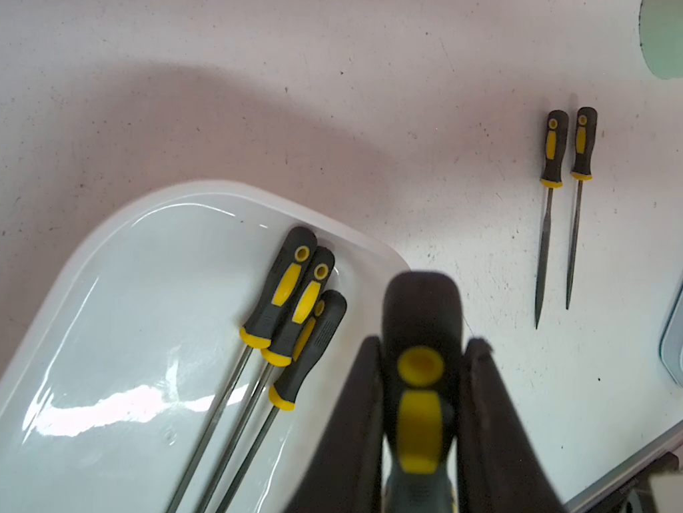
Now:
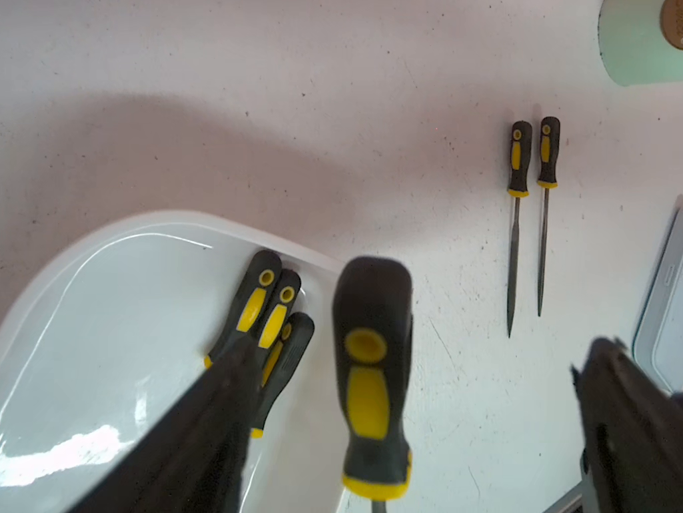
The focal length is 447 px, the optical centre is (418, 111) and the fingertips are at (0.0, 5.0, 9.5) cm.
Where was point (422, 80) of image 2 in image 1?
[459, 63]
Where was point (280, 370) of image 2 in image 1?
[312, 346]
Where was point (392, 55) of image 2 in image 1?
[430, 36]
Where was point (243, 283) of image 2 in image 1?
[279, 257]
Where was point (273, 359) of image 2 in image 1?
[306, 335]
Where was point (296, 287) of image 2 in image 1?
[330, 265]
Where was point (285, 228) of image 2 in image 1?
[321, 205]
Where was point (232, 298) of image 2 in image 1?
[268, 272]
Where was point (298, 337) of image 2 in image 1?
[331, 314]
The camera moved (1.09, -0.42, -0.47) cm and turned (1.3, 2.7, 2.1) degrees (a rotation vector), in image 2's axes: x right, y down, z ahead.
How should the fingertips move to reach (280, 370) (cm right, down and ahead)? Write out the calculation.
Match in image 1: (312, 346)
Lens distortion: small
Corrected for the turn = (312, 346) rotated by (-1.3, -2.7, -2.1) degrees = (297, 366)
Parallax in x = 297 - 280 = 17 px
Pixels from centre = 297 - 418 = -121 px
Depth = (focal length * move right - pixels from centre * move ahead) / parallax = (447 * 1.09 - (-121) * (-0.47)) / 17 = (487.23 - 56.87) / 17 = 430.36 / 17 = 25.3 cm
Right of the camera: about -7.8 cm
Down from the camera: about 13.8 cm
Offset = (right, down, depth) - fingertips = (-7.8, 13.8, 25.3) - (0.0, 5.0, 9.5) = (-7.8, 8.8, 15.8) cm
Between the fingers? no
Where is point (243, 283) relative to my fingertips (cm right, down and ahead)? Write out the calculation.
Match in image 1: (279, 257)
Lens distortion: small
Corrected for the turn = (279, 257) rotated by (-1.3, -2.7, -2.1) degrees = (260, 276)
Parallax in x = 260 - 243 = 17 px
Pixels from centre = 260 - 418 = -158 px
Depth = (focal length * move right - pixels from centre * move ahead) / parallax = (447 * 1.09 - (-158) * (-0.47)) / 17 = (487.23 - 74.26) / 17 = 412.97 / 17 = 24.3 cm
Right of the camera: about -9.5 cm
Down from the camera: about 8.8 cm
Offset = (right, down, depth) - fingertips = (-9.5, 8.8, 24.3) - (0.0, 5.0, 9.5) = (-9.5, 3.8, 14.8) cm
Between the fingers? no
